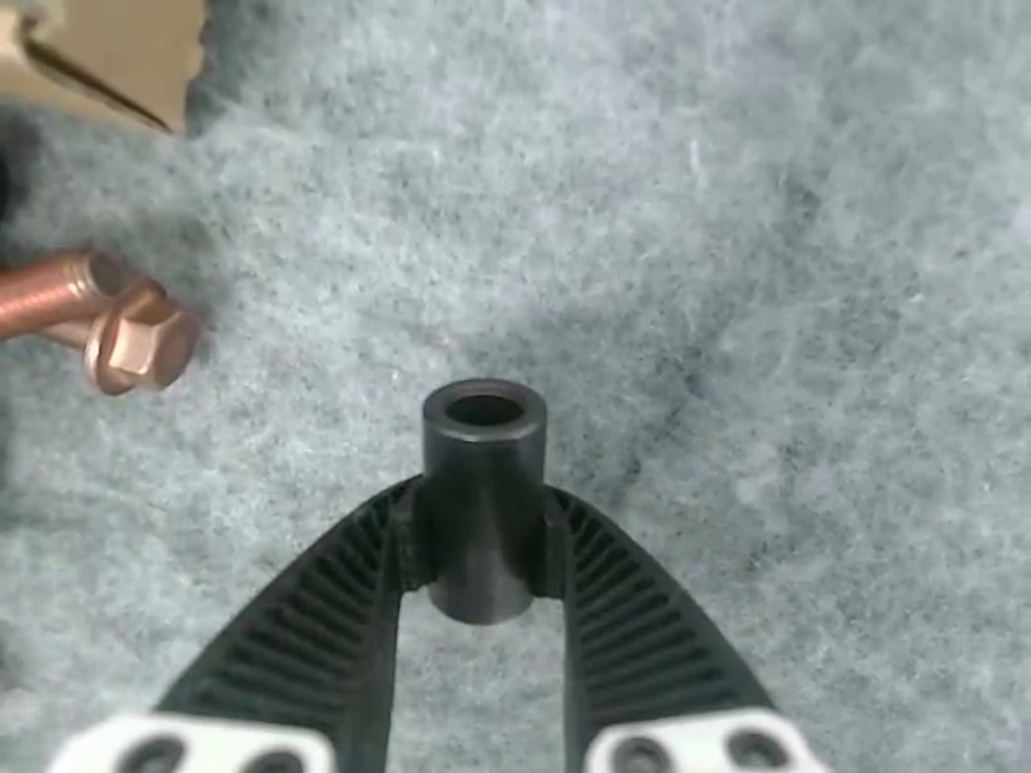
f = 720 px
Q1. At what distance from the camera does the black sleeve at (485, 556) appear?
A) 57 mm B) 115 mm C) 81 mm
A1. B)

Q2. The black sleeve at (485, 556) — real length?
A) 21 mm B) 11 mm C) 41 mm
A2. C)

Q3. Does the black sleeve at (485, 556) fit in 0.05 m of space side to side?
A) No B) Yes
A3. B)

